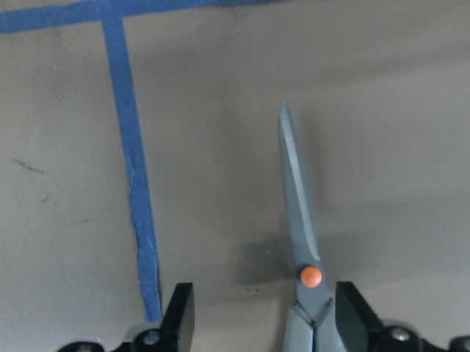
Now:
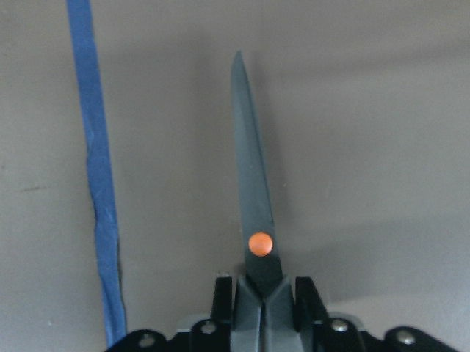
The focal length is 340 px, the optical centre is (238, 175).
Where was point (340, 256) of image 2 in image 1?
[360, 274]
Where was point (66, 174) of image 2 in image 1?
[111, 207]
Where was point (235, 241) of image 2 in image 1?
[263, 263]
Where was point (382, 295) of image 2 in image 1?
[401, 309]
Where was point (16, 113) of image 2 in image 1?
[66, 155]
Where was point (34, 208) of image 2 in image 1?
[84, 238]
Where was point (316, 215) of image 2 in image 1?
[337, 237]
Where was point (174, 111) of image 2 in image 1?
[204, 148]
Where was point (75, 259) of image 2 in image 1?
[120, 282]
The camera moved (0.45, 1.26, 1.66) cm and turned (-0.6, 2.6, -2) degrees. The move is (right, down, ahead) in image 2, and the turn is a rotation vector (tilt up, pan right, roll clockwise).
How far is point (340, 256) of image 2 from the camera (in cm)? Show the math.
In image 1: (360, 274)
Lens distortion: small
Corrected for the turn = (360, 274) rotated by (0.6, -2.6, 2) degrees = (339, 273)
Parallax in y = 273 - 256 = 17 px
Pixels from centre = 273 - 175 = 98 px
Depth = (focal length · move down - pixels from centre · move ahead) / parallax = (340 · 1.26 - 98 · 1.66) / 17 = (428.4 - 162.68) / 17 = 265.72 / 17 = 15.6 cm
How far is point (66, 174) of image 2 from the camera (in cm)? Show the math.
In image 1: (111, 207)
Lens distortion: small
Corrected for the turn = (111, 207) rotated by (0.6, -2.6, 2) degrees = (92, 199)
Parallax in x = 92 - 66 = 26 px
Pixels from centre = 92 - 238 = -146 px
Depth = (focal length · move right - pixels from centre · move ahead) / parallax = (340 · 0.45 - (-146) · 1.66) / 26 = (153 - (-242.36)) / 26 = 395.36 / 26 = 15.2 cm
